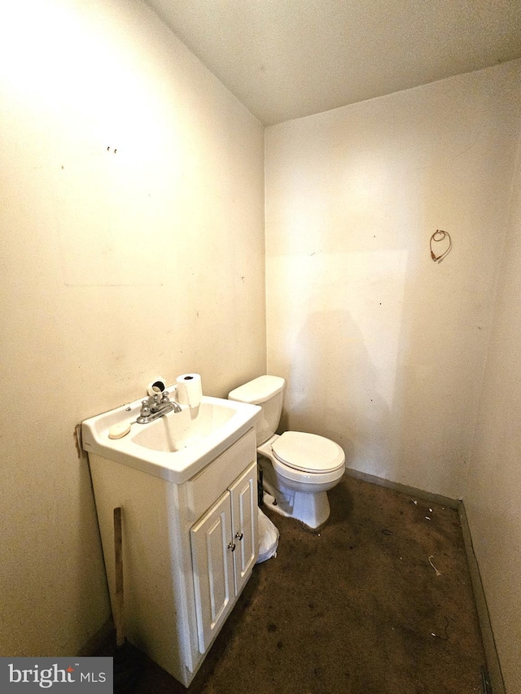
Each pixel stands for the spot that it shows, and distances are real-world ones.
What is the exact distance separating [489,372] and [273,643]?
1.57 metres

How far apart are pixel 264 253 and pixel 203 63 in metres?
1.00

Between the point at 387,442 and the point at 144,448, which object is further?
the point at 387,442

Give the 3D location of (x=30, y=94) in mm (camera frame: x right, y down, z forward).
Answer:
(-621, -681, 716)

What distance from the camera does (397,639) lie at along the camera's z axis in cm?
104

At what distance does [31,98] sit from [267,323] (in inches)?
61.7

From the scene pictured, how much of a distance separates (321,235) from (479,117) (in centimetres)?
91

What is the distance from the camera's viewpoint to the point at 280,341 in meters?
2.03

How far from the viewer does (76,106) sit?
0.82m

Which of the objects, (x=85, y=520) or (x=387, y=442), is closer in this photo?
(x=85, y=520)

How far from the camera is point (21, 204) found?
0.72m

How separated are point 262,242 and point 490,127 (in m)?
1.31

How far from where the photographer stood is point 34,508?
2.60ft

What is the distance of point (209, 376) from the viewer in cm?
149

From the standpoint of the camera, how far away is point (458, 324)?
150 cm

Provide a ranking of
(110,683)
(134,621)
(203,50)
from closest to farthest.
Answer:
(110,683), (134,621), (203,50)

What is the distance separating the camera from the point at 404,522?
157 centimetres

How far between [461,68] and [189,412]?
208 cm

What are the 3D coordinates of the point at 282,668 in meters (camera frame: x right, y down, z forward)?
(0.08, 1.15, 0.95)

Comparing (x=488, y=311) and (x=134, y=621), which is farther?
(x=488, y=311)

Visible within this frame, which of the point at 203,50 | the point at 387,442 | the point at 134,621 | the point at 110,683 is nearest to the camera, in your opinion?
the point at 110,683

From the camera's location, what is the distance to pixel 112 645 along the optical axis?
1.00m

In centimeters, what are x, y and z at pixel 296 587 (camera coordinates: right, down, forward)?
(17, 110, 122)
